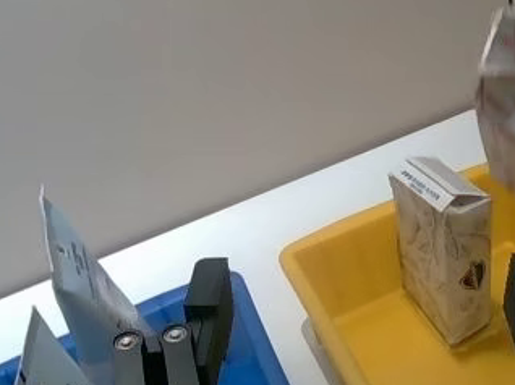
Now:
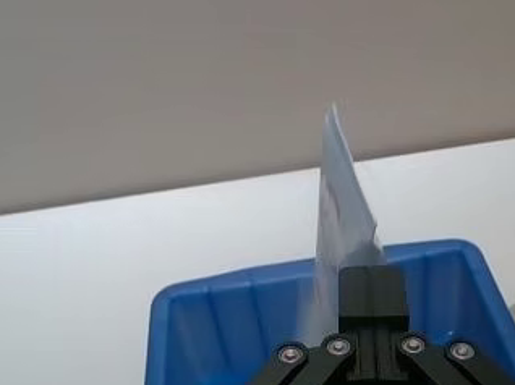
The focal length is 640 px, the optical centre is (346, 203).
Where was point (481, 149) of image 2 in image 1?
[280, 189]
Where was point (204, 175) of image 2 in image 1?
[27, 274]
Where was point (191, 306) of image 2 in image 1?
out of view
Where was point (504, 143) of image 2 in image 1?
[300, 179]
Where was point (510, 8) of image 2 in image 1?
[263, 64]
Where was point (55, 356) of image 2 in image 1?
out of view
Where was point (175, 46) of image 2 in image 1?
out of view
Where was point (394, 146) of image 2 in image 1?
[201, 205]
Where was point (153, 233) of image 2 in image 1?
out of view
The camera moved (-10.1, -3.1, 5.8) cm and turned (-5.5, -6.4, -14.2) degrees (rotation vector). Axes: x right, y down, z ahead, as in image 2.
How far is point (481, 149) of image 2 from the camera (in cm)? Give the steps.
Match in image 1: (280, 189)
Lens distortion: small
With the camera's turn undone = (280, 189) rotated by (5.5, 6.4, 14.2) degrees = (364, 121)
Parallax in x = 364 - 481 = -117 px
Pixels from centre = 364 - 346 = 18 px
Depth = (focal length · move right - pixels from centre · move ahead) / parallax = (640 · (-10.1) - 18 · 5.8) / (-117) = (-6464 - 104.4) / (-117) = -6568.4 / (-117) = 56.1 cm
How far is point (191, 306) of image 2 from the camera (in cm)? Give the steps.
Match in image 1: out of view, so can't triangulate
Depth ≈ 35.5 cm
